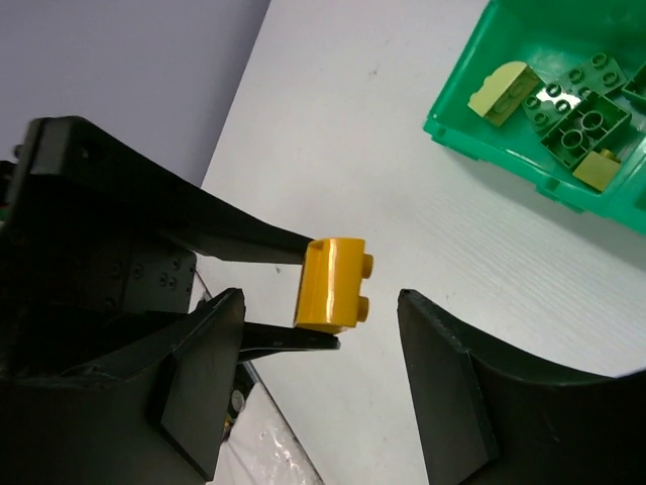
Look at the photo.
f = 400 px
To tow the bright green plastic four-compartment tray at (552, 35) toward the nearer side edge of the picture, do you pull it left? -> no
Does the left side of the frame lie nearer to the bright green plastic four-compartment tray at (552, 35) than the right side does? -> no
